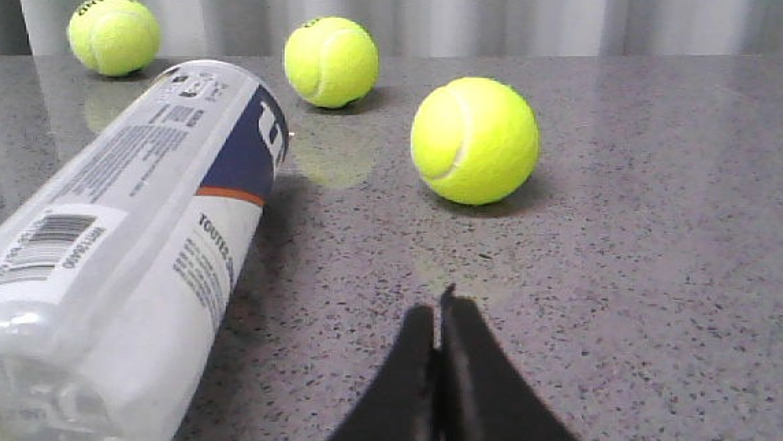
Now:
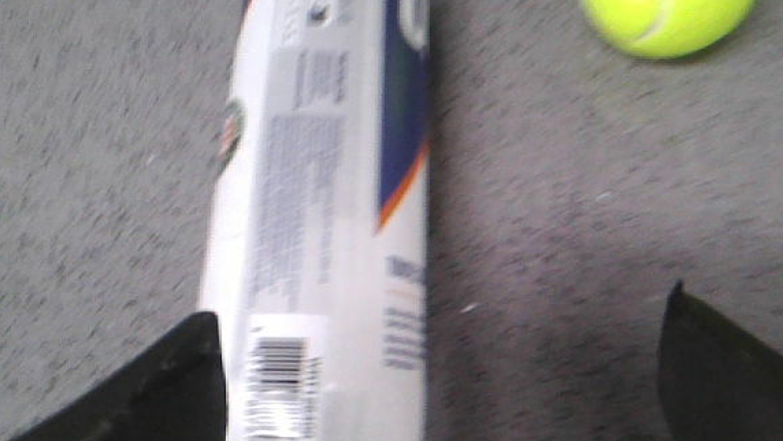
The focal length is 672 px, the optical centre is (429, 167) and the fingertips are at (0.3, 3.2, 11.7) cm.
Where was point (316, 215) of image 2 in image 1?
[142, 165]
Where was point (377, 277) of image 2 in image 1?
[187, 216]
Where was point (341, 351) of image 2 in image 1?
[129, 233]
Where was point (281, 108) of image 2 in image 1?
[137, 123]
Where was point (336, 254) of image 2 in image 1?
[150, 184]
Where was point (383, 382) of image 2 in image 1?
[166, 277]
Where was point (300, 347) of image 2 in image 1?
[87, 220]
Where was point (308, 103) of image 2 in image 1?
[160, 122]
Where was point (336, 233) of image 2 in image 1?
[156, 176]
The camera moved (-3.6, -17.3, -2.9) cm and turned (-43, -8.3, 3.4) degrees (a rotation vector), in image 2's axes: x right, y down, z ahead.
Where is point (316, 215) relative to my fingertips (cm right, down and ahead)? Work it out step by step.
In image 1: (142, 165)
Lens distortion: small
Corrected for the turn = (142, 165) rotated by (43, 8.3, -3.4) degrees = (161, -419)
Disparity in y = -419 - 215 = -634 px
Pixels from centre = -419 - 167 = -586 px
Depth = (focal length · move down - pixels from centre · move ahead) / disparity = (672 · (-17.3) - (-586) · (-2.9)) / (-634) = (-11625.6 - 1699.4) / (-634) = -13325 / (-634) = 21.0 cm
Right of the camera = (x - centre x) · depth / focal length = (316 - 429) · 21.0 / 672 = -3.5 cm
Down from the camera = (y - centre y) · depth / focal length = (215 - 167) · 21.0 / 672 = 1.5 cm
From the fingertips = (right, down, depth) - fingertips = (-3.5, 1.5, 21.0) - (0.3, 3.2, 11.7) = (-3.8, -1.7, 9.3) cm
Between the fingers? no
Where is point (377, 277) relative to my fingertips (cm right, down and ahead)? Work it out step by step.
In image 1: (187, 216)
Lens distortion: small
Corrected for the turn = (187, 216) rotated by (43, 8.3, -3.4) degrees = (235, -345)
Disparity in y = -345 - 277 = -622 px
Pixels from centre = -345 - 167 = -512 px
Depth = (focal length · move down - pixels from centre · move ahead) / disparity = (672 · (-17.3) - (-512) · (-2.9)) / (-622) = (-11625.6 - 1484.8) / (-622) = -13110.4 / (-622) = 21.1 cm
Right of the camera = (x - centre x) · depth / focal length = (377 - 429) · 21.1 / 672 = -1.6 cm
Down from the camera = (y - centre y) · depth / focal length = (277 - 167) · 21.1 / 672 = 3.5 cm
From the fingertips = (right, down, depth) - fingertips = (-1.6, 3.5, 21.1) - (0.3, 3.2, 11.7) = (-1.9, 0.3, 9.4) cm
Between the fingers? no
